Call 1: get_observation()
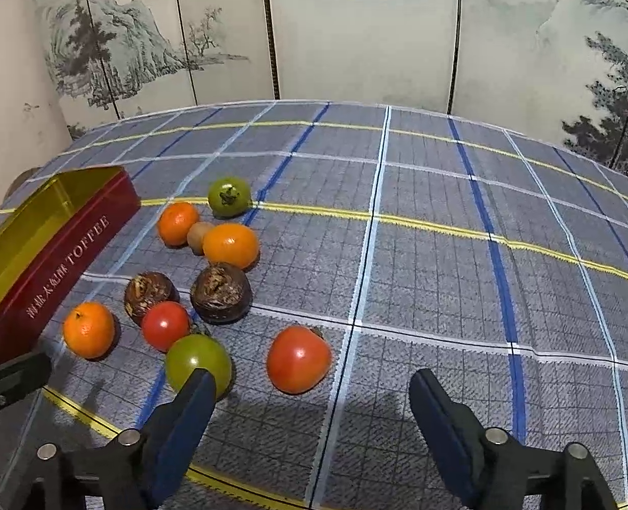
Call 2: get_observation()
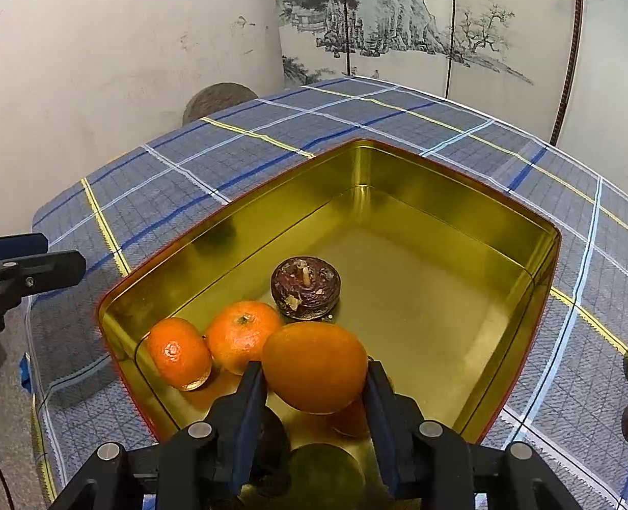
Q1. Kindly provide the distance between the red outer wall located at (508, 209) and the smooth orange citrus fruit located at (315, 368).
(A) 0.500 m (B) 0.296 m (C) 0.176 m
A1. C

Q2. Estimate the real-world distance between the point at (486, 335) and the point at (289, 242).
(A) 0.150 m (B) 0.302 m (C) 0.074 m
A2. A

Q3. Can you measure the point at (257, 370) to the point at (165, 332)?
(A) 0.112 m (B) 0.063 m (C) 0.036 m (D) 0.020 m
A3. B

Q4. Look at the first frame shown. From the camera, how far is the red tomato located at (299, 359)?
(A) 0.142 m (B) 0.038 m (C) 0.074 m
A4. A

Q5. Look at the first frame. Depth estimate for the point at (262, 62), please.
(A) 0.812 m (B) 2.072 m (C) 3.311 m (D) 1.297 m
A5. A

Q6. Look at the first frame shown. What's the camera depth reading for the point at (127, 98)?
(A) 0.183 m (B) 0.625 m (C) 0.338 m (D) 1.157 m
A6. D

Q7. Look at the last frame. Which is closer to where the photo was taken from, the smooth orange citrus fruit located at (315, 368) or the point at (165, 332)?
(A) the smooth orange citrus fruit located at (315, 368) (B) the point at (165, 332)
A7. A

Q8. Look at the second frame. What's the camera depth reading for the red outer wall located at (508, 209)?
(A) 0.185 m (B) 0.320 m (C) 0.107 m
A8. A

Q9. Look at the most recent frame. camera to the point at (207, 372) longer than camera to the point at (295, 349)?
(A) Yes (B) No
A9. A

